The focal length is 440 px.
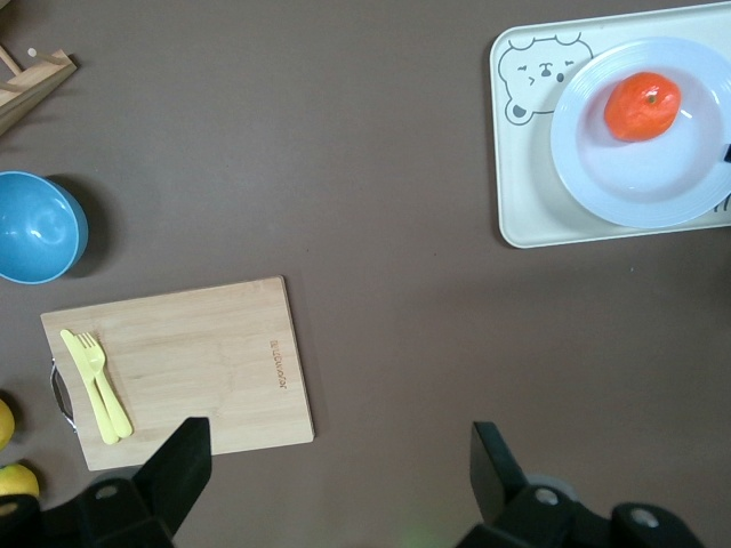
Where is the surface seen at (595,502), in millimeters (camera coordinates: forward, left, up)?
(654, -338, -334)

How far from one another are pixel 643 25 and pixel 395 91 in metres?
0.310

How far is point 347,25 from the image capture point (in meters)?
0.532

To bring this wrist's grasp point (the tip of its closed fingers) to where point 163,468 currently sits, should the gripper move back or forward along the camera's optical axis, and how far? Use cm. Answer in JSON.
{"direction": "back", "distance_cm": 4.8}

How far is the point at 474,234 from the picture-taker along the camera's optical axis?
58.0 centimetres

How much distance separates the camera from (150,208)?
572 mm

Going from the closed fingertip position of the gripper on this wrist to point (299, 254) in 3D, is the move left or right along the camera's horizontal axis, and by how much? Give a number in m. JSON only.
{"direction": "left", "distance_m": 0.081}

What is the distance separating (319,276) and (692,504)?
2.119 ft

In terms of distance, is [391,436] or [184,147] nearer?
[184,147]

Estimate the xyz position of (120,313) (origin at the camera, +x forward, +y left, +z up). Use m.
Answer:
(0.586, 0.331, -0.046)

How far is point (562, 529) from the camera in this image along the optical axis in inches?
3.72

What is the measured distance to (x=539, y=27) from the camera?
53.3cm

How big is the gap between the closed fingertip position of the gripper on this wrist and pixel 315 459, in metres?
0.521

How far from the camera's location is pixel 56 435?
0.633 meters

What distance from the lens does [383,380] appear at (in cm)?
61.7

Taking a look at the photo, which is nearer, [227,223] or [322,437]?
[227,223]

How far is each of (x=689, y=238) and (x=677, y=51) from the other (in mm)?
232

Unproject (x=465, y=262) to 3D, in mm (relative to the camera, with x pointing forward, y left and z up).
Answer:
(587, -128, 22)

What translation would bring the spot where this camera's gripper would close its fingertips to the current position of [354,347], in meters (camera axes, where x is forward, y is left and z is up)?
(0.444, 0.009, -0.032)

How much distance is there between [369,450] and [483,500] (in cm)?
53.7

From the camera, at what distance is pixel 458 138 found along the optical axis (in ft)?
1.830

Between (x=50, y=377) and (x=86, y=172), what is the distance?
29.1 cm

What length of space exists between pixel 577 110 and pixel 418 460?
20.46 inches

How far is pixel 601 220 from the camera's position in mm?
575
